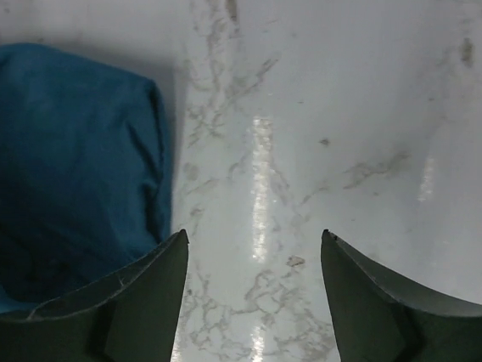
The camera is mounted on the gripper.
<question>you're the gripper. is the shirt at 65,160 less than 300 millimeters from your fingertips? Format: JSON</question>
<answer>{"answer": true}</answer>
